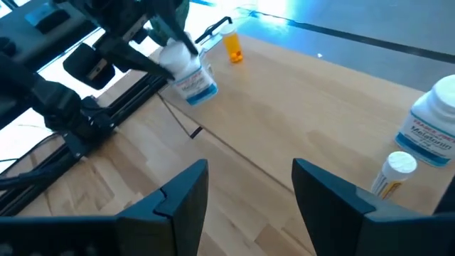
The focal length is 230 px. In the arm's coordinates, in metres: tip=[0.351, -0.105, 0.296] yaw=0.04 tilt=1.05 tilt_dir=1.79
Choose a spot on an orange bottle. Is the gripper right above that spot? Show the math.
Orange bottle: at (233, 46)
Going straight down, the gripper lands at: (291, 240)
Error right in the image ≈ -0.045 m
Error up in the image ≈ 0.296 m
Image right, in the arm's axes = (cos(yaw), sin(yaw)) = (cos(0.04), sin(0.04)) = (0.999, 0.040)
Image up, in the arm's axes = (-sin(yaw), cos(yaw)) = (-0.040, 0.999)
Move = error right × image right + error up × image up = -0.045 × (0.999, 0.040) + 0.296 × (-0.040, 0.999) = (-0.057, 0.294) m
Goal = tip + move = (0.351, -0.105) + (-0.057, 0.294) = (0.294, 0.189) m
Distance to move = √((-0.057)² + 0.294²) = 0.299 m
Lined up (within 0.02 m)? 0.299 ≥ 0.02, so no
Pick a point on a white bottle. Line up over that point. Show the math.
White bottle: at (434, 128)
Going straight down, the gripper lands at: (291, 240)
Error right in the image ≈ 0.139 m
Error up in the image ≈ 0.069 m
Image right, in the arm's axes = (cos(yaw), sin(yaw)) = (cos(0.04), sin(0.04)) = (0.999, 0.040)
Image up, in the arm's axes = (-sin(yaw), cos(yaw)) = (-0.040, 0.999)
Move = error right × image right + error up × image up = 0.139 × (0.999, 0.040) + 0.069 × (-0.040, 0.999) = (0.136, 0.074) m
Goal = tip + move = (0.351, -0.105) + (0.136, 0.074) = (0.487, -0.031) m
Distance to move = √(0.136² + 0.074²) = 0.155 m
Already lined up (within 0.02 m)? 0.155 ≥ 0.02, so no
